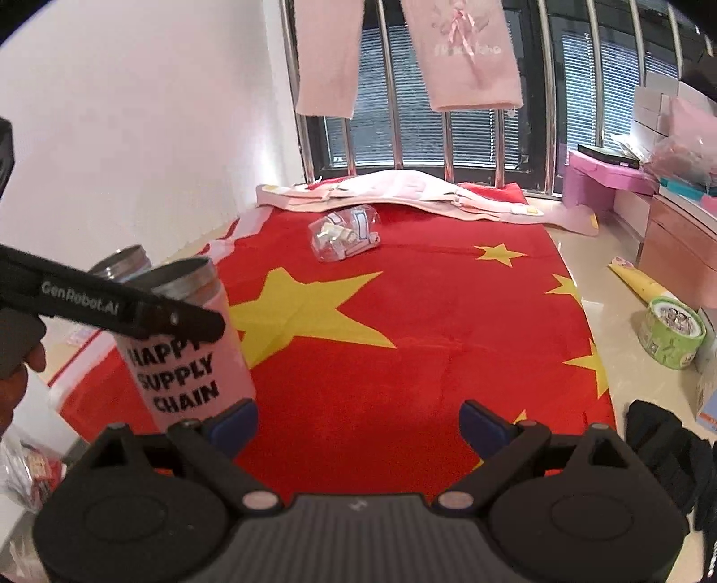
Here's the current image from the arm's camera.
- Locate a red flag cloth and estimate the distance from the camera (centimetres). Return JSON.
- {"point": [403, 336], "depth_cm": 31}
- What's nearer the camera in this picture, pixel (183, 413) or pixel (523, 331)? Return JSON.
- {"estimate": "pixel (183, 413)"}
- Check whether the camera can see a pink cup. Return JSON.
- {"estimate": true}
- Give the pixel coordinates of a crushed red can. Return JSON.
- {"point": null}
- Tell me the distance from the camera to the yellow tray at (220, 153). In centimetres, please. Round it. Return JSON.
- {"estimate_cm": null}
